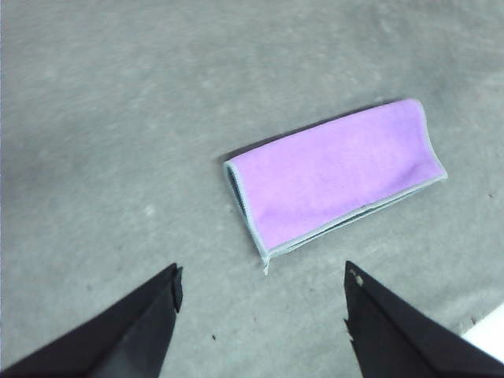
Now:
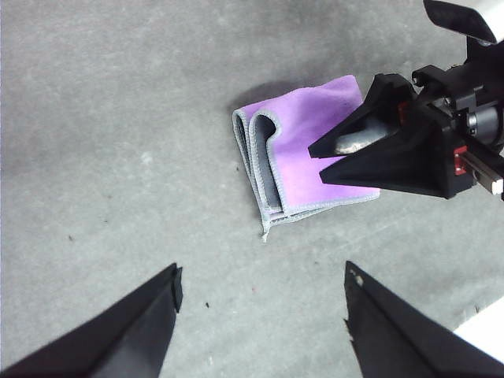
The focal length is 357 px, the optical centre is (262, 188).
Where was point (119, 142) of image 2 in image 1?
[125, 199]
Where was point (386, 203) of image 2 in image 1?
[373, 228]
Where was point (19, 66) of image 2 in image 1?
[36, 144]
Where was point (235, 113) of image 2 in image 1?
[226, 163]
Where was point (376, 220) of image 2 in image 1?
[364, 245]
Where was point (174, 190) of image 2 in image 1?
[176, 235]
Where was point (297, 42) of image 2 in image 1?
[275, 94]
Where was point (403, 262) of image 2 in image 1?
[395, 282]
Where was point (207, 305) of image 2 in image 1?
[213, 337]
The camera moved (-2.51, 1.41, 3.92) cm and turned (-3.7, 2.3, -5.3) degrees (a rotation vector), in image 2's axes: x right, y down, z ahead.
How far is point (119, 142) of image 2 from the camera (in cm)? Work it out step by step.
Match in image 1: (125, 199)
Lens distortion: small
Corrected for the turn = (125, 199) rotated by (3.7, -2.3, 5.3) degrees = (109, 162)
Shift in y = 162 - 142 = 20 px
Pixels from centre = 162 - 188 = -26 px
Depth = (focal length * move down - pixels from centre * move ahead) / shift = (357 * 1.41 - (-26) * 3.92) / 20 = (503.37 - (-101.92)) / 20 = 605.29 / 20 = 30.3 cm
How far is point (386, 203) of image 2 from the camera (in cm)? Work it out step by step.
Match in image 1: (373, 228)
Lens distortion: small
Corrected for the turn = (373, 228) rotated by (3.7, -2.3, 5.3) degrees = (354, 214)
Shift in x = 354 - 386 = -32 px
Pixels from centre = 354 - 262 = 92 px
Depth = (focal length * move right - pixels from centre * move ahead) / shift = (357 * (-2.51) - 92 * 3.92) / (-32) = (-896.07 - 360.64) / (-32) = -1256.71 / (-32) = 39.3 cm
